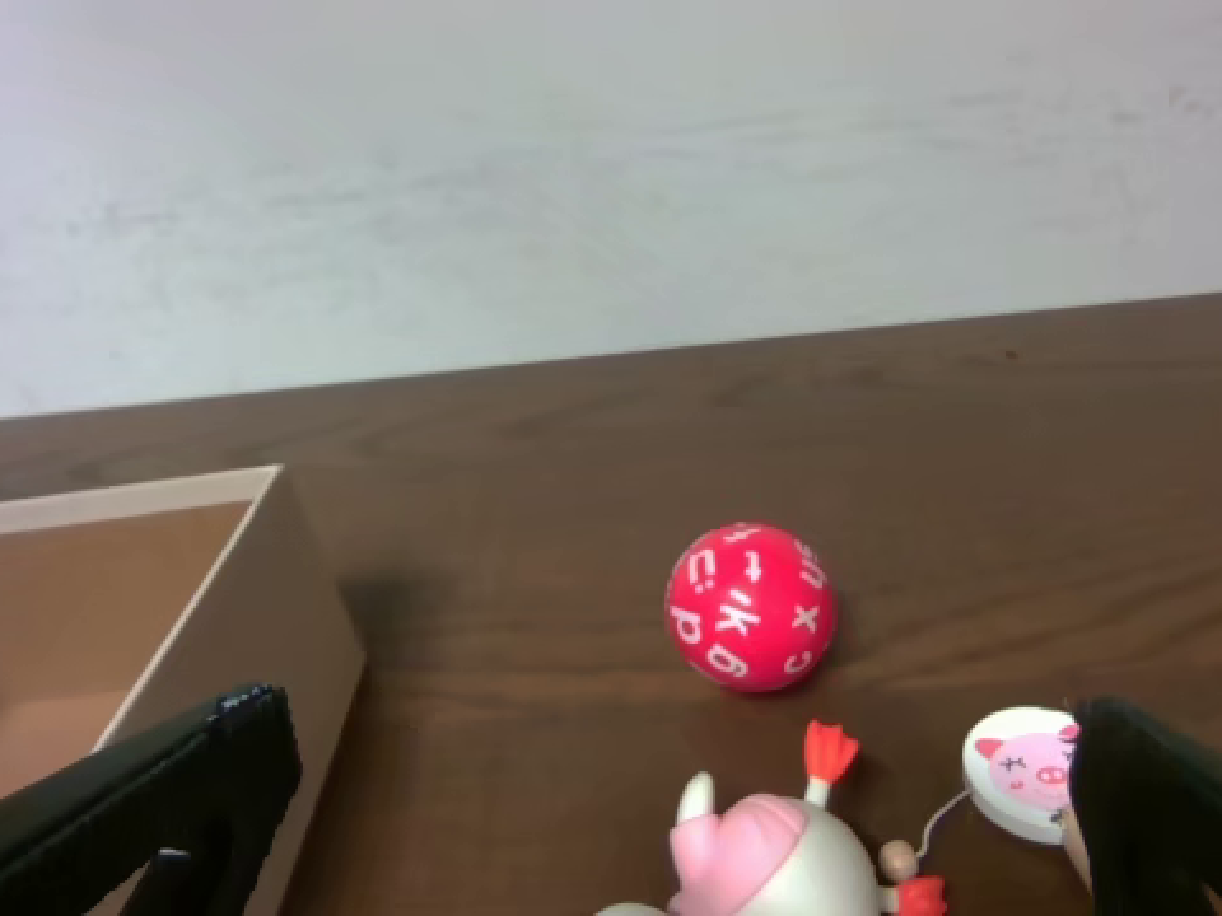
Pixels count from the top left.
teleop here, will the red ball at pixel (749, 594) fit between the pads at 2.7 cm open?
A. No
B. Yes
A. No
